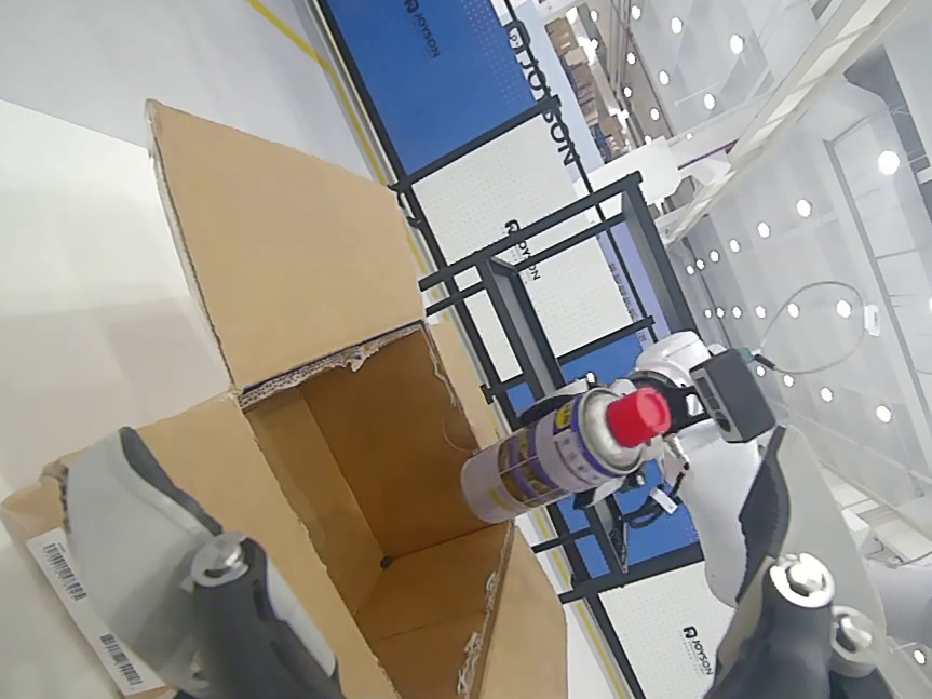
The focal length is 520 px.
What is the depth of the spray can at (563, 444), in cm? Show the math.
True size: about 5.9 cm
Edge pixels: (551, 413), (581, 490)
Apparent size = sqrt((581 - 551)^2 + (490 - 413)^2) = 83 px
Depth = focal length * true size / apparent size = 520 * 5.9 / 83 = 37.0 cm
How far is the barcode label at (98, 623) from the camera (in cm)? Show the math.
True size: about 9.8 cm
Edge pixels: (40, 535), (144, 691)
Apparent size = sqrt((144 - 40)^2 + (691 - 535)^2) = 187 px
Depth = focal length * true size / apparent size = 520 * 9.8 / 187 = 27.3 cm
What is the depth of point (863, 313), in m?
5.202
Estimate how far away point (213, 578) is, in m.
0.076
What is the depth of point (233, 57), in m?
2.063
